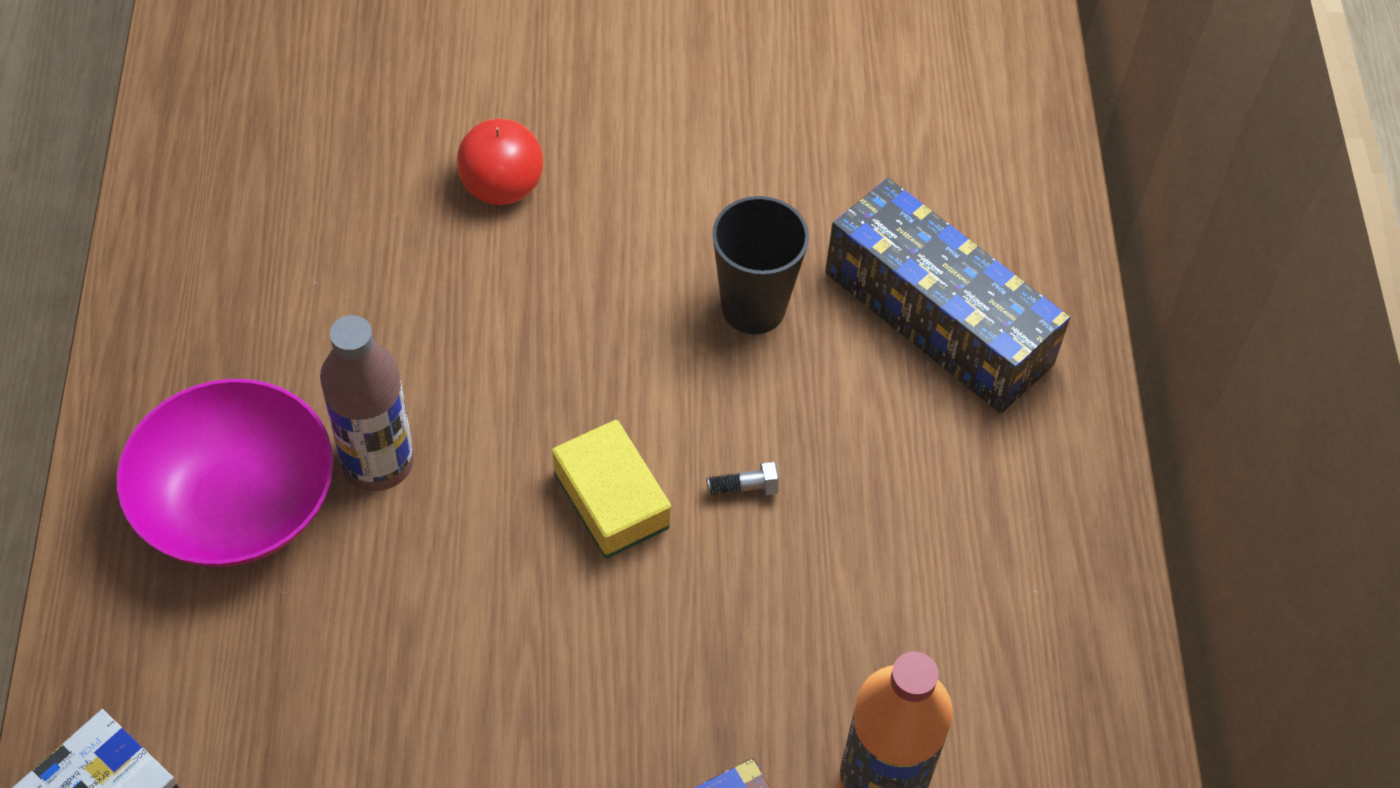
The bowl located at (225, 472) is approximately 16 centimeters in width.
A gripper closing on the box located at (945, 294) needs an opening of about 10 centimeters.
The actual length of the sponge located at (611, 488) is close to 10 centimeters.
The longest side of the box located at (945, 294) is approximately 21 centimeters.
